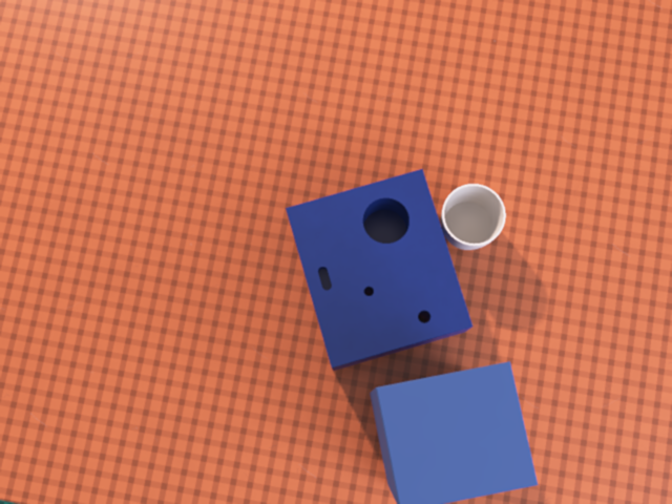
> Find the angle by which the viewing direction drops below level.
About 80°
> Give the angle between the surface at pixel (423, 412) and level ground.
About 0°
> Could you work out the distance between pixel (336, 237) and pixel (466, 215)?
About 13.9 cm
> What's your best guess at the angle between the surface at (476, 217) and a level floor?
About 0°
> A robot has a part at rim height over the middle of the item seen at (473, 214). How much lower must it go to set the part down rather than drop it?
About 4.7 cm
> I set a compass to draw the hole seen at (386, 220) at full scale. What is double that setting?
About 4.3 cm
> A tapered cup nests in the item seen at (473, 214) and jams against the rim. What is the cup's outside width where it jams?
About 5.5 cm
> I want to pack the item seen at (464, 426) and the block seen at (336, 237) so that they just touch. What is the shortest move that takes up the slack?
About 3.0 cm
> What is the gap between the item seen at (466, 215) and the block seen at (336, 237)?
About 0.4 cm
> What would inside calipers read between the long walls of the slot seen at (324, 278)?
About 0.9 cm
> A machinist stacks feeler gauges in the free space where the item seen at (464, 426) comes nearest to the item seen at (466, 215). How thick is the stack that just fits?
About 11.4 cm
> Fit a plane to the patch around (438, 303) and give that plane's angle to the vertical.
About 90°
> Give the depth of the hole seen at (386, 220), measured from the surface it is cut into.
About 4.9 cm
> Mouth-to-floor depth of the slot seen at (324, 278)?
About 1.3 cm
